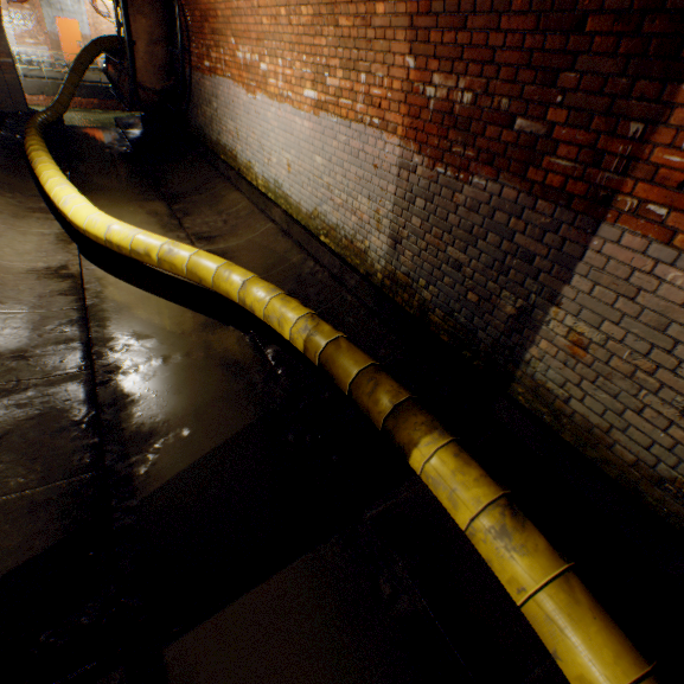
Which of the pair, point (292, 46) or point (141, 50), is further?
point (141, 50)

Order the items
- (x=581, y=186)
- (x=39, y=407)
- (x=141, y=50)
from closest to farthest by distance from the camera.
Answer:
1. (x=581, y=186)
2. (x=39, y=407)
3. (x=141, y=50)

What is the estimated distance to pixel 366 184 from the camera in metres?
4.36

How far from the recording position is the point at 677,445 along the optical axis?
234 centimetres

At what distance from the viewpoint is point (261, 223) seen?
6.69 m

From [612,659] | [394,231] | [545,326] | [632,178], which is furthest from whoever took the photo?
[394,231]

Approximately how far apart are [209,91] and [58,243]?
17.1 ft

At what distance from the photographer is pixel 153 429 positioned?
3.47 meters

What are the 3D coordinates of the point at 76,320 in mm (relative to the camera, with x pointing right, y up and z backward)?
(-3051, 253, -4369)

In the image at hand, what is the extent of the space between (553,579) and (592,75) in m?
2.90

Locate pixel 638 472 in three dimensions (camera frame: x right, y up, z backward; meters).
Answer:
(2.00, -0.88, -2.58)

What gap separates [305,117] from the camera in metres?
5.18

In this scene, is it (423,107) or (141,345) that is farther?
(141,345)

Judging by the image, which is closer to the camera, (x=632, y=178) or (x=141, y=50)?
(x=632, y=178)

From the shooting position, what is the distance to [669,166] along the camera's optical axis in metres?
2.02

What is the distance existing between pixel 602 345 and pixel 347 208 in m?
3.31

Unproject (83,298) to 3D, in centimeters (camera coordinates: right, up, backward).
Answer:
(-324, 56, -475)

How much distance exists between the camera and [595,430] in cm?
276

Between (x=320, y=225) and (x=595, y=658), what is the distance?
16.9 feet

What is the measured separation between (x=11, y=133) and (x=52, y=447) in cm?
1099

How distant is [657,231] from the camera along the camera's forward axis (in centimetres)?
215

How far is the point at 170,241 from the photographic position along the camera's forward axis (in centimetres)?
494

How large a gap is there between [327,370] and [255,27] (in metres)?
5.56
